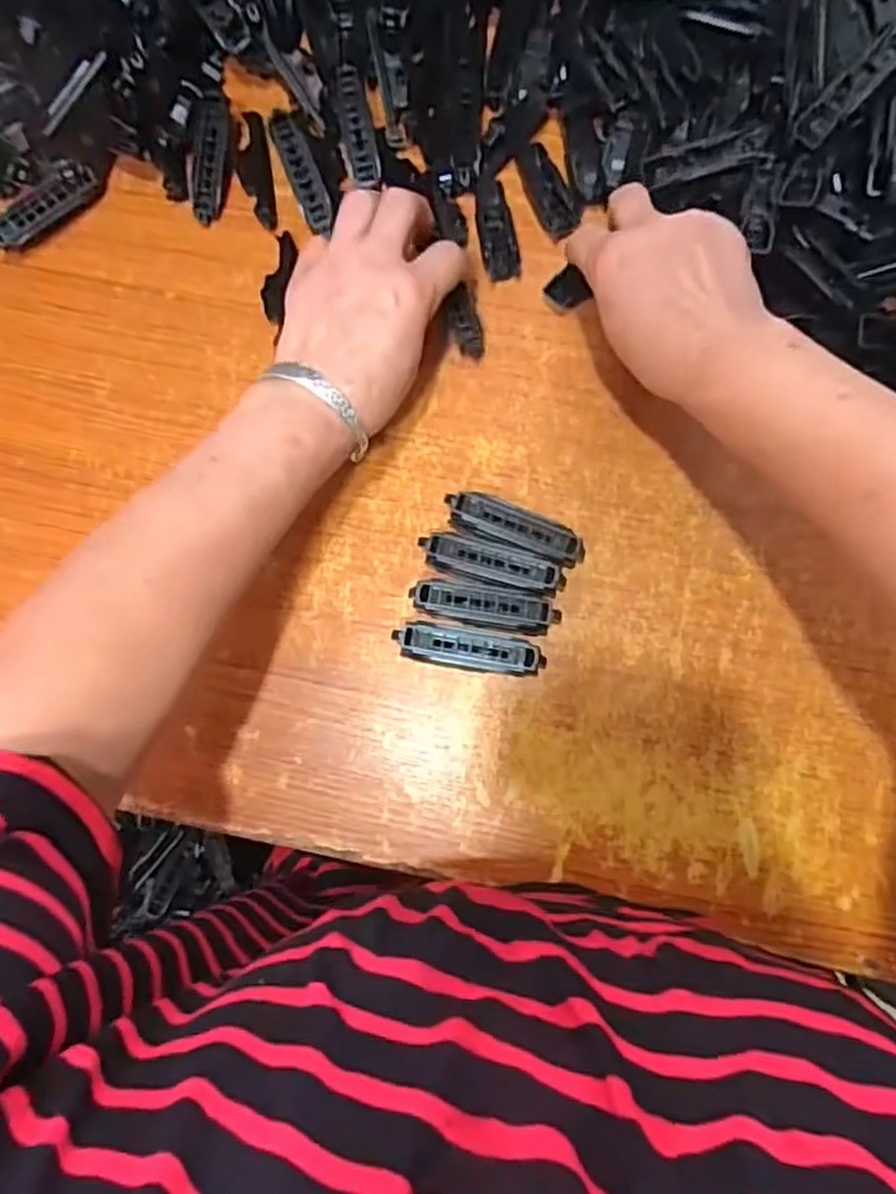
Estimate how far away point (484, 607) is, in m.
0.396
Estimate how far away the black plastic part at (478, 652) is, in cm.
39.8
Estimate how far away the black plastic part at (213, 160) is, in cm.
46.1
